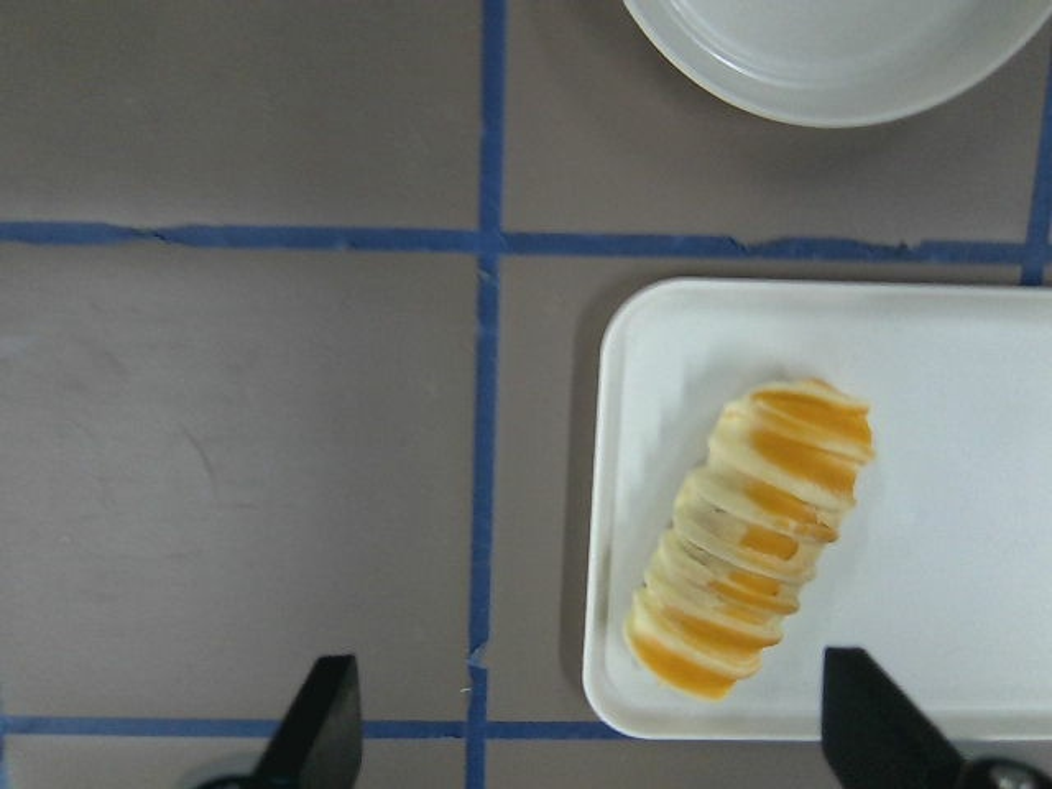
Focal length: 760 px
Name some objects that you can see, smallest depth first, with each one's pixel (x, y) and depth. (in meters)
1. white plate: [817, 63]; 0.310 m
2. bread roll: [752, 525]; 0.313 m
3. white plate: [942, 569]; 0.362 m

